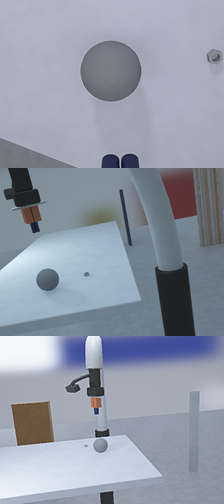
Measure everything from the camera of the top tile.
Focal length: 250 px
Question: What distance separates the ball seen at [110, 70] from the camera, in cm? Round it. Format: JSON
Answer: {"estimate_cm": 24}

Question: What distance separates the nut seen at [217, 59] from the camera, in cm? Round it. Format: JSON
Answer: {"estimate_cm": 30}

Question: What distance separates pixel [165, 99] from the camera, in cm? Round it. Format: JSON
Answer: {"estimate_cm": 33}

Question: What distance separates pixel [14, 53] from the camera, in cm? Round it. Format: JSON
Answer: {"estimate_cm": 30}

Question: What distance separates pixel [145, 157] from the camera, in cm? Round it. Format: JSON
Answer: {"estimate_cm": 37}

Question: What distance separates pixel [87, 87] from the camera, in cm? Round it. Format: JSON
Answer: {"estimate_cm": 26}

